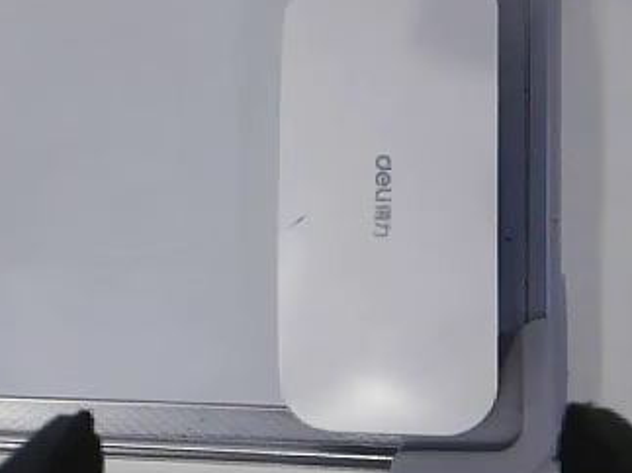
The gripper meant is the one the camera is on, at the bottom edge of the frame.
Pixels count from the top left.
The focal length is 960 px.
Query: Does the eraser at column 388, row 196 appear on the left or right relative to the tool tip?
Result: right
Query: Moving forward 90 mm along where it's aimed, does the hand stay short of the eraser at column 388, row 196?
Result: yes
